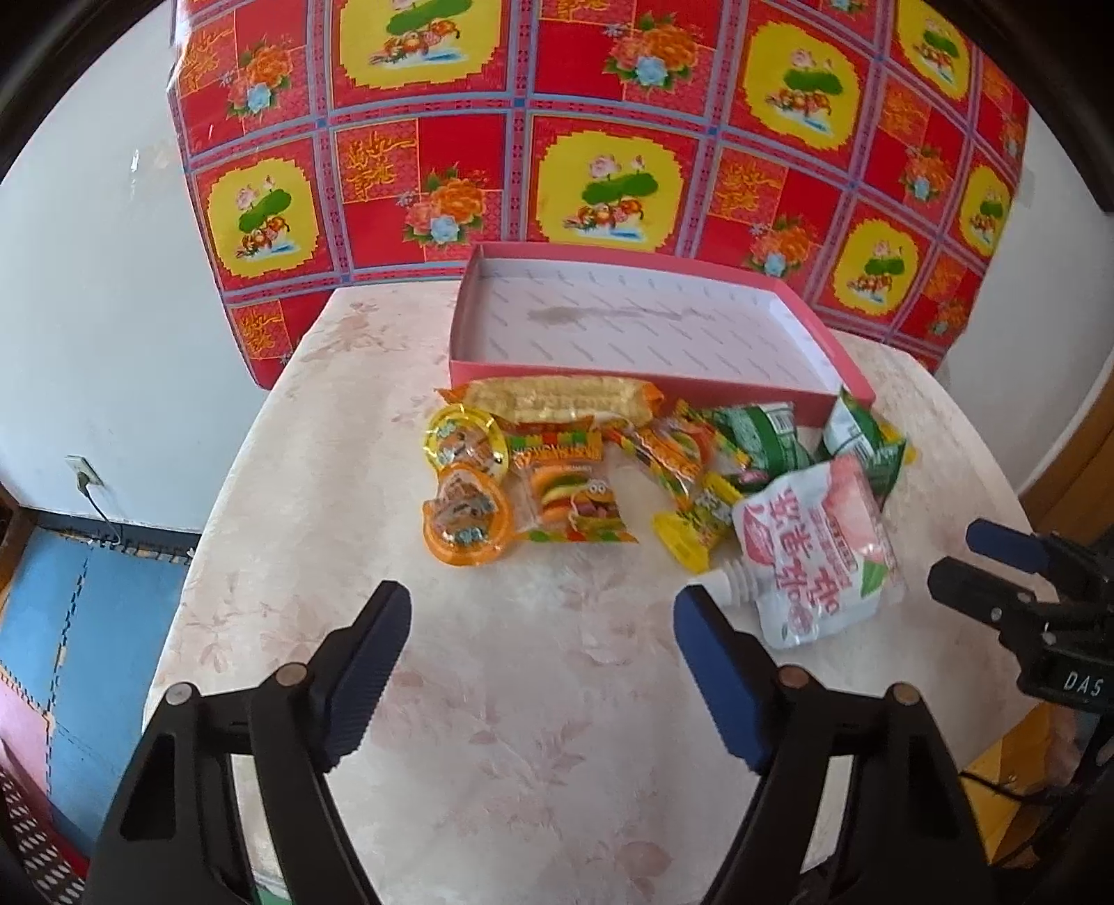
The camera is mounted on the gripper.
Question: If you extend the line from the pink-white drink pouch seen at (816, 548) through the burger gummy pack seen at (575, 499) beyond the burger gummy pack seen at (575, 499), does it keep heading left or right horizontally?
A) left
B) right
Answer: A

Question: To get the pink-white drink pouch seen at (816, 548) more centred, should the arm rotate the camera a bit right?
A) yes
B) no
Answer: A

